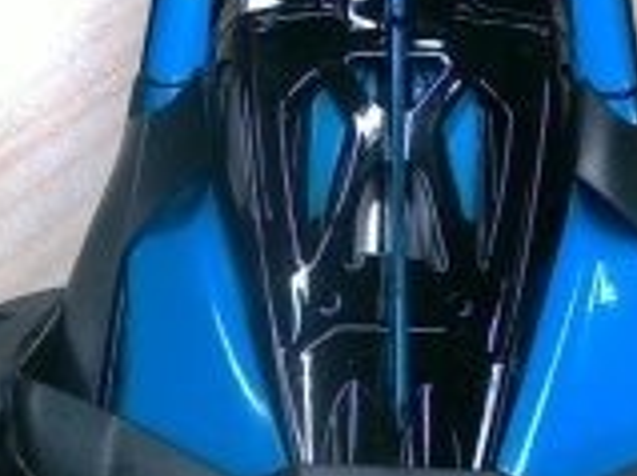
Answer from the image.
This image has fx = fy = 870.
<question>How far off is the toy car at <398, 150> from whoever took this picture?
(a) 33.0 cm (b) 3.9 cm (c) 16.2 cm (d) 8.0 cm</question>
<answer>d</answer>
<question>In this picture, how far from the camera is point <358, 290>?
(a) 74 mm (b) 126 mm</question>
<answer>a</answer>
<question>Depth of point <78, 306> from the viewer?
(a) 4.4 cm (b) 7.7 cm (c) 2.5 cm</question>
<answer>b</answer>
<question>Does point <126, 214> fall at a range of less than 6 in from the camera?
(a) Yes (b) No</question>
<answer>a</answer>
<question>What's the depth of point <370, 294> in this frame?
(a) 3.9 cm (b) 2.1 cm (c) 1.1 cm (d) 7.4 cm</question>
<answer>d</answer>
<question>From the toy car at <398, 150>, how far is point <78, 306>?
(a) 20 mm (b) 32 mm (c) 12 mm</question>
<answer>b</answer>
